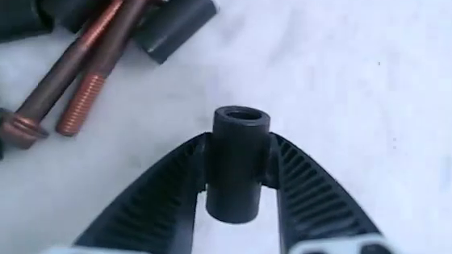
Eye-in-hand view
What does the short black cylindrical sleeve at <238, 164> measure lengthwise, in mm? Use a full sentence.
=> The estimated length of the short black cylindrical sleeve at <238, 164> is 40 millimetres.
For my lab report, what is the width of the short black cylindrical sleeve at <238, 164>, in mm? Use a full sentence.
=> The breadth of the short black cylindrical sleeve at <238, 164> is about 20 millimetres.
How far from the camera would you say the short black cylindrical sleeve at <238, 164> is, in mm? Use a full sentence.
=> The scene depth at the short black cylindrical sleeve at <238, 164> is 117 millimetres.
